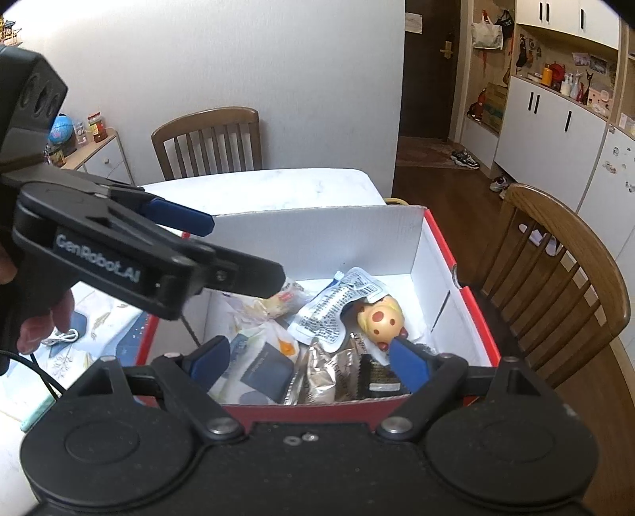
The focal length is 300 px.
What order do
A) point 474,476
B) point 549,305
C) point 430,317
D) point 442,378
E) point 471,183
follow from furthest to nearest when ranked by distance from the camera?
point 471,183 > point 549,305 > point 430,317 > point 442,378 > point 474,476

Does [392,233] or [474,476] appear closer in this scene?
[474,476]

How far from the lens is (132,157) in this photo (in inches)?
45.52

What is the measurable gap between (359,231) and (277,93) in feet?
3.261

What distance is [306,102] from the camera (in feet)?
3.529

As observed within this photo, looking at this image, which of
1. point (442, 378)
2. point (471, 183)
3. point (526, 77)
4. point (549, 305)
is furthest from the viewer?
point (471, 183)

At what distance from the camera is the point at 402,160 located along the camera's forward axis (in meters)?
2.352

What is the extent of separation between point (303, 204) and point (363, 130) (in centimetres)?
85.2

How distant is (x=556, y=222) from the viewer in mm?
500

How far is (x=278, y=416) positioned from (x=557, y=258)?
70.6cm

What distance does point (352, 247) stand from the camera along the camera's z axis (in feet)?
1.171

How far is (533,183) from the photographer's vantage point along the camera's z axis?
1.596 metres

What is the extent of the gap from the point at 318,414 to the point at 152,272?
0.149 meters

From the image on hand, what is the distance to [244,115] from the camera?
3.404 feet

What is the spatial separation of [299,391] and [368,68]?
47.48 inches

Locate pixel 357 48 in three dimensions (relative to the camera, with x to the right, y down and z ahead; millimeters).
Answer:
(185, -882, 915)

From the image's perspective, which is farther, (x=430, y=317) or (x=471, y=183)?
(x=471, y=183)

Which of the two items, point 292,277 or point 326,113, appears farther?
point 326,113

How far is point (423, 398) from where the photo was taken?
0.216ft

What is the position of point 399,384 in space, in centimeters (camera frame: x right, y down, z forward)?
(7.4, 9.5, 22.8)

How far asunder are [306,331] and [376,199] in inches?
12.68

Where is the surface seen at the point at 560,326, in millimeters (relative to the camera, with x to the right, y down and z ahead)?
(1287, 285, 1094)

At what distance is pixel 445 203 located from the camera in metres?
1.922
